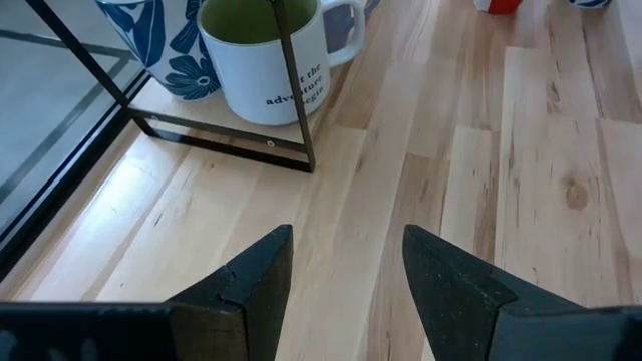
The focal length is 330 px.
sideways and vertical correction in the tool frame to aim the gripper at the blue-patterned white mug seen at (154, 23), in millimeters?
Left by 136 millimeters, up by 86 millimeters.

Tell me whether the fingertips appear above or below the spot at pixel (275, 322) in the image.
Above.

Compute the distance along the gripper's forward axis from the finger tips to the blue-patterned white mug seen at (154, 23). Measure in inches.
6.6 inches.

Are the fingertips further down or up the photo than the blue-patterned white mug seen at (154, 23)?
Down.

